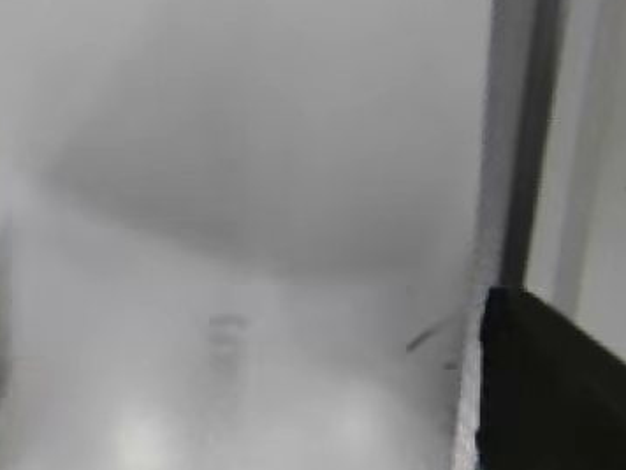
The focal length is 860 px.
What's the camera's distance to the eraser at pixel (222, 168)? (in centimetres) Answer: 10.1 centimetres
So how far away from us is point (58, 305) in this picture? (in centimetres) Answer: 10.6 centimetres
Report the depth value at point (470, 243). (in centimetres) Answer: 10.7 centimetres
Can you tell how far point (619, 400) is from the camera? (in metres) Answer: 0.093 metres
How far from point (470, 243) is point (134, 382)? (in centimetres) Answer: 4.5 centimetres
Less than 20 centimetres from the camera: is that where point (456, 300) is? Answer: Yes
